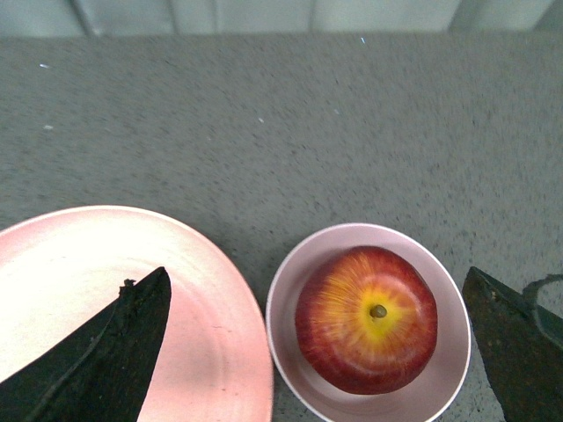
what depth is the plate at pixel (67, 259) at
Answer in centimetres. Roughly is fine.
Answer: 24 cm from the camera.
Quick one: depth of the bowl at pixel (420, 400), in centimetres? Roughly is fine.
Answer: Somewhere near 20 cm.
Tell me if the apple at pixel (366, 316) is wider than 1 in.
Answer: Yes
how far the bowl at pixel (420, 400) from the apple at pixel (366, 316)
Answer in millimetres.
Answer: It's about 71 mm.
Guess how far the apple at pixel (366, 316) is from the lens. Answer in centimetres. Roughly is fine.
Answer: Maybe 18 cm.
